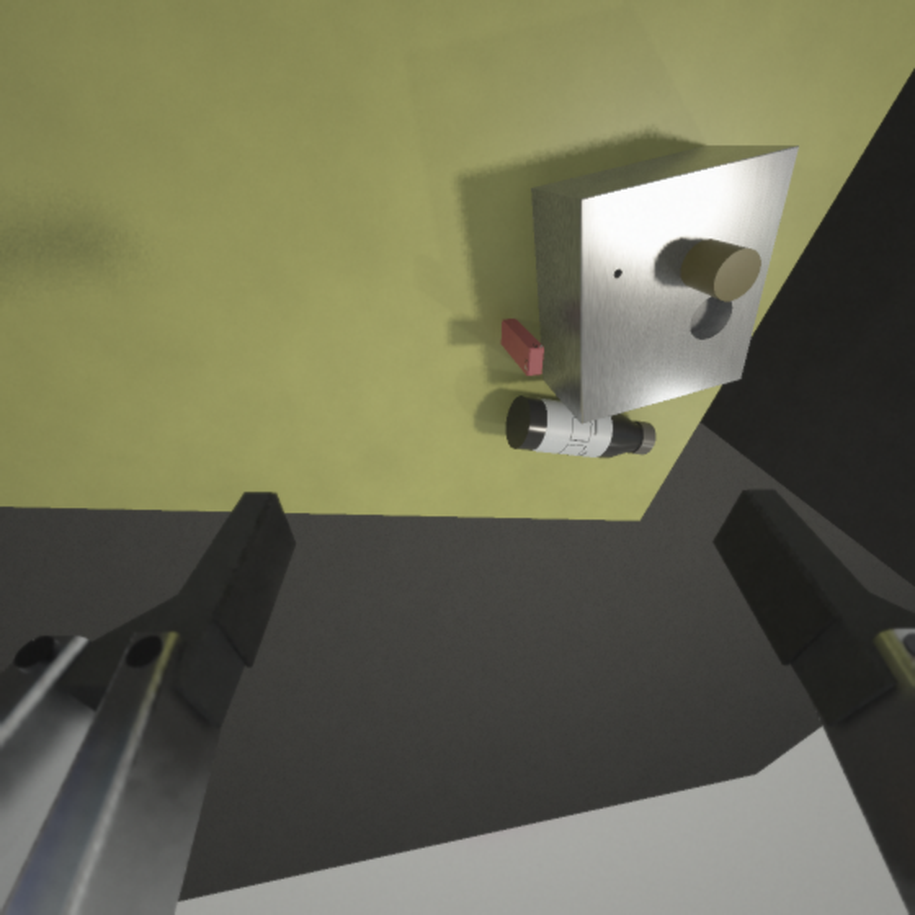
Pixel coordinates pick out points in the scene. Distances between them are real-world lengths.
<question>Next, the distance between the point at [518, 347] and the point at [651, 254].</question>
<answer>93 mm</answer>
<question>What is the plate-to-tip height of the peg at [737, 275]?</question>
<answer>29 mm</answer>
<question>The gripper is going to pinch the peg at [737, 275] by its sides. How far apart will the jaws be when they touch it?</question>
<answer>27 mm</answer>
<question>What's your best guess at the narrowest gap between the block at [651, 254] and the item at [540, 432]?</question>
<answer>9 mm</answer>
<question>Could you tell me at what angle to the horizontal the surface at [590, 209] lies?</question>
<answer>1°</answer>
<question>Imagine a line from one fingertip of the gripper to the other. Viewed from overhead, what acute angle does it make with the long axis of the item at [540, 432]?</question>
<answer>16°</answer>
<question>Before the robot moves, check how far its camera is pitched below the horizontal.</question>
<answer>52°</answer>
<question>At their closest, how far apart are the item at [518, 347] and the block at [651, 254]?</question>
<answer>19 mm</answer>
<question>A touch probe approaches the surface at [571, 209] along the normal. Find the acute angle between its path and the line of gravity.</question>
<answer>90°</answer>
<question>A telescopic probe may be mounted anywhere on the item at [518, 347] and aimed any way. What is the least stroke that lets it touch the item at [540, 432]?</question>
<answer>39 mm</answer>
